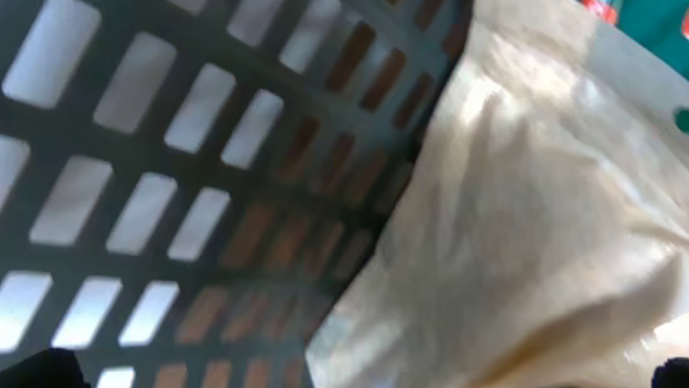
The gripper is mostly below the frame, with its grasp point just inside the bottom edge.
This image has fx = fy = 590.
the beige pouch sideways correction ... Right by 7.6 cm
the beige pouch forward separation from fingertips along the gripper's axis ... 8.7 cm
